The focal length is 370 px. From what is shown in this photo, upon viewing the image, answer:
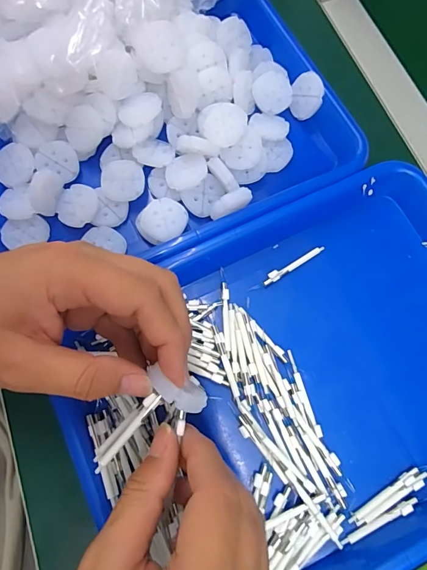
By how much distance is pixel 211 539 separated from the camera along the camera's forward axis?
6.05 inches

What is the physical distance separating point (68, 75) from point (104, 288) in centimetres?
21.1

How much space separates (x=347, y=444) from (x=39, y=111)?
359mm

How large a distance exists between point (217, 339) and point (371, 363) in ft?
0.393

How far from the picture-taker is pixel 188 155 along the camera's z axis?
1.044 feet

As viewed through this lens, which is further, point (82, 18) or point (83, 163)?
point (83, 163)

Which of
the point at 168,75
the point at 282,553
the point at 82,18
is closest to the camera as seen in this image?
the point at 282,553

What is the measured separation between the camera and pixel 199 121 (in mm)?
322

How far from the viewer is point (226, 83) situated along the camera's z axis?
1.081 feet

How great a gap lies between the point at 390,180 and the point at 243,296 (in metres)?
0.156

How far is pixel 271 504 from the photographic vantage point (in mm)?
257

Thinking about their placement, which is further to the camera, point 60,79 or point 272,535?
point 60,79

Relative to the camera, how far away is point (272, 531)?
250 mm

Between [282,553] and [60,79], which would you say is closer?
[282,553]

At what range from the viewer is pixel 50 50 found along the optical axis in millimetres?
286

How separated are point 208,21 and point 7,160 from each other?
21.6 cm

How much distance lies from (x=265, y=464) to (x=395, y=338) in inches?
5.45

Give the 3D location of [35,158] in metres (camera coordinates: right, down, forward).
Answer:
(-0.152, -0.108, 0.319)

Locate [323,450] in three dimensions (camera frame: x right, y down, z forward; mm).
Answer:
(77, 115, 260)

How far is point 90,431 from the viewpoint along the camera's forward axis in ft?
0.836

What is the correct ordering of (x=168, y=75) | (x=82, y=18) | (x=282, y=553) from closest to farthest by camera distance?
(x=282, y=553) < (x=82, y=18) < (x=168, y=75)

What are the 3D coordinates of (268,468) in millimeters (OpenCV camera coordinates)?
(38, 129, 262)

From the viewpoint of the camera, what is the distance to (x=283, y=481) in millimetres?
259
